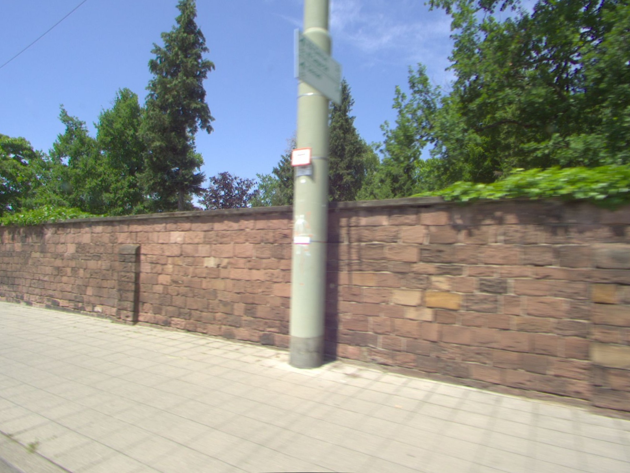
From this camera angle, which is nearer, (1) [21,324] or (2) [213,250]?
(2) [213,250]

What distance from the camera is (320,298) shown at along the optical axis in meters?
4.59

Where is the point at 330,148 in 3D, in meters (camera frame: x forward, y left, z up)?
(4.79, -0.19, 1.05)

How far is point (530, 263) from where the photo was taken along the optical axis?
3.85 metres

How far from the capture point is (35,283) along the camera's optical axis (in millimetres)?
9188

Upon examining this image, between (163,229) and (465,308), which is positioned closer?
(465,308)

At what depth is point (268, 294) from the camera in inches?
217

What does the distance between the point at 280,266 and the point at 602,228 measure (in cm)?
364

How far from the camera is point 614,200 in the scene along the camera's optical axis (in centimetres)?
355

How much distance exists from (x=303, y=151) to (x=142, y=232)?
160 inches

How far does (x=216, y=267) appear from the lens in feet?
20.0

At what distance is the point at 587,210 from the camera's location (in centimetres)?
367

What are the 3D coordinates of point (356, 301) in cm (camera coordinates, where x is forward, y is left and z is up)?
(479, -52, -77)

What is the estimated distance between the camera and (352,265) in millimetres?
4840

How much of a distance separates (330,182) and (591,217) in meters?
2.66

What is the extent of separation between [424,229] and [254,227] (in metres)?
2.50

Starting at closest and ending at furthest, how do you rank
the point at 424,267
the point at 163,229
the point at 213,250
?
the point at 424,267 → the point at 213,250 → the point at 163,229

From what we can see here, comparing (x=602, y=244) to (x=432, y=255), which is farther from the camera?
(x=432, y=255)

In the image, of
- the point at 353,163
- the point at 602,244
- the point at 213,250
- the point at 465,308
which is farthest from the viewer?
the point at 353,163

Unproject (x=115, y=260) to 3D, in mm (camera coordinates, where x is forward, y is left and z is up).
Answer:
(7540, 3952, -460)

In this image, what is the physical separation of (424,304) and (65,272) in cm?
797

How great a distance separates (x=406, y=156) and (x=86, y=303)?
903 cm

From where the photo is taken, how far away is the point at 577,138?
903 centimetres
